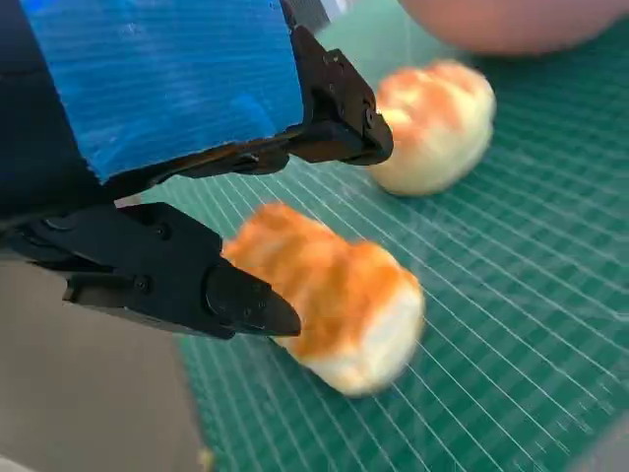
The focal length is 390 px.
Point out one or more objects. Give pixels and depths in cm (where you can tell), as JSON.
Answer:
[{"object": "mat", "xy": [511, 294], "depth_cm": 16.1}, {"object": "bread roll", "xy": [329, 304]}]

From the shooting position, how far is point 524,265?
0.546 ft

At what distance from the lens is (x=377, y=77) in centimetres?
33.1

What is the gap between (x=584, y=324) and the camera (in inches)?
5.58

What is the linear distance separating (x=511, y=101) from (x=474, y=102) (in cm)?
5.5

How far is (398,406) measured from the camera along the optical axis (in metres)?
0.154

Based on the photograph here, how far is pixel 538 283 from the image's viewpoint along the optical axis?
0.159 m

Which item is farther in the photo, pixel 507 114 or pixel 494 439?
pixel 507 114

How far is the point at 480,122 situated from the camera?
198 millimetres

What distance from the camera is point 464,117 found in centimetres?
19.4

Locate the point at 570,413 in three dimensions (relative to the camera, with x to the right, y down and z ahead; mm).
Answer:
(85, 59, 127)

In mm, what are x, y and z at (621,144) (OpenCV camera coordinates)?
(145, -43, 181)

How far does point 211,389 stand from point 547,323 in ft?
0.531

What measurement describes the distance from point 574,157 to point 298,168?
6.98 inches

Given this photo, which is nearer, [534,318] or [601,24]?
[534,318]

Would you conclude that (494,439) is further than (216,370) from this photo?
No

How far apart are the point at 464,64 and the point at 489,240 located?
0.544 ft

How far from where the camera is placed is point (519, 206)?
7.30 inches
